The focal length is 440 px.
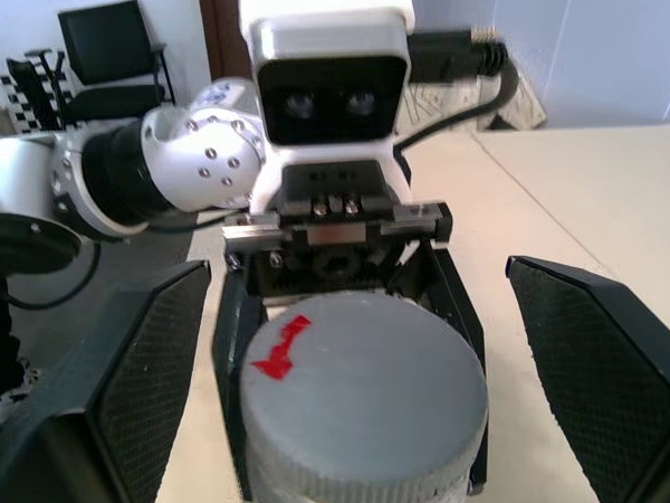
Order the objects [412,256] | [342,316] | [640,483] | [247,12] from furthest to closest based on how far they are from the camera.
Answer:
[412,256]
[247,12]
[342,316]
[640,483]

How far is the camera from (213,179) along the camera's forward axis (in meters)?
0.243

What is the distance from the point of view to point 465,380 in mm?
80

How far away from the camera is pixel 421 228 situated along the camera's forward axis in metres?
0.139

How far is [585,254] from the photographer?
17.77 inches

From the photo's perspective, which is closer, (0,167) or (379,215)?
(379,215)

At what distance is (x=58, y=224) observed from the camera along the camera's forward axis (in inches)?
10.29

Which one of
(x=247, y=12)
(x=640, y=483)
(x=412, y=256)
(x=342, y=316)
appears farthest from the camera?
(x=412, y=256)

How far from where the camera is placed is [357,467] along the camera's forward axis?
0.212 ft

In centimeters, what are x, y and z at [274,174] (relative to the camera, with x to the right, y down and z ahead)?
(-2.1, -2.7, 15.4)

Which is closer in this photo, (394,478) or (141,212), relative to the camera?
(394,478)

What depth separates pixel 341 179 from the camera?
142 millimetres

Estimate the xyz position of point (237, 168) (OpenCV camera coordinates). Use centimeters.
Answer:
(-5.3, -4.5, 23.7)

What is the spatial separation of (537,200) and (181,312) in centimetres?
54.4

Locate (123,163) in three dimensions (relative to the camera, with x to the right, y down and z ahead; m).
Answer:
(-0.119, -0.050, 0.245)

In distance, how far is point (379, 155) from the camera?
0.494 ft

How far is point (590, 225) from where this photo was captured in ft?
1.636

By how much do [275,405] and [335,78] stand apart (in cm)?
8.2

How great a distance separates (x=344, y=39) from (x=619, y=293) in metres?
0.082

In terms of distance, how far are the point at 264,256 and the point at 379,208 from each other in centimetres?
3.8

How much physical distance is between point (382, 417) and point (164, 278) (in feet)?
0.149

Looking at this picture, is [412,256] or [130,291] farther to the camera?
[412,256]

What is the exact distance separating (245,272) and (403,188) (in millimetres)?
64
